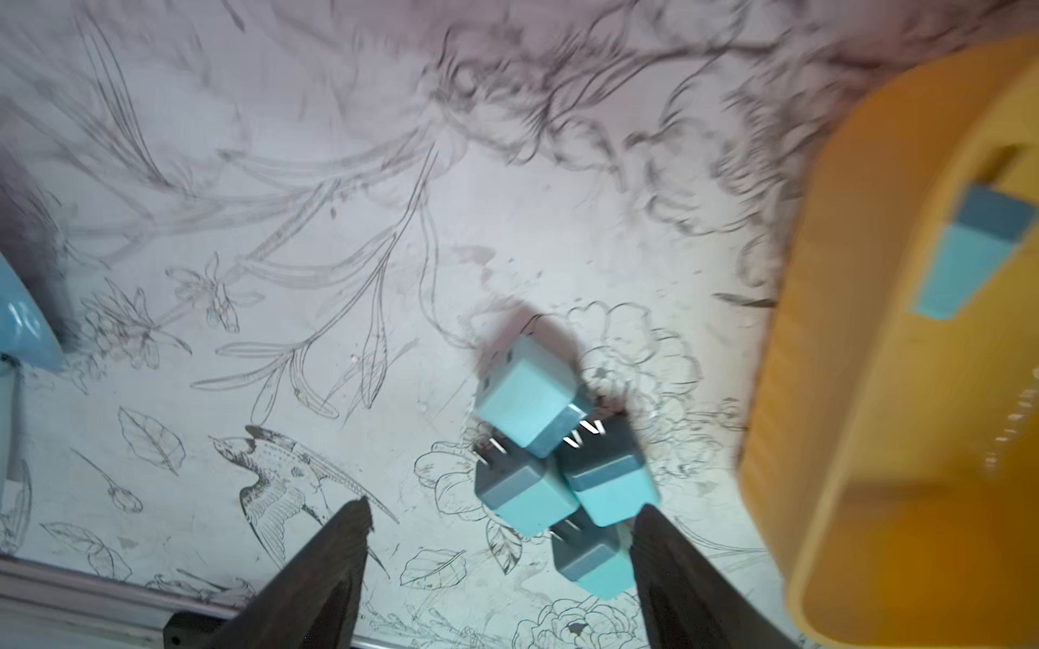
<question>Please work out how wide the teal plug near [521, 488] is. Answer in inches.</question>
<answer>1.7 inches.</answer>
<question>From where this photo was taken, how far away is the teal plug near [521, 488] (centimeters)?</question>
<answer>19.1 centimeters.</answer>
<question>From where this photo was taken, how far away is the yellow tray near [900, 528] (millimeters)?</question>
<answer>214 millimeters.</answer>
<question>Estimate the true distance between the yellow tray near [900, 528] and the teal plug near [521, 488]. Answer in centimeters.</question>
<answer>22.8 centimeters.</answer>
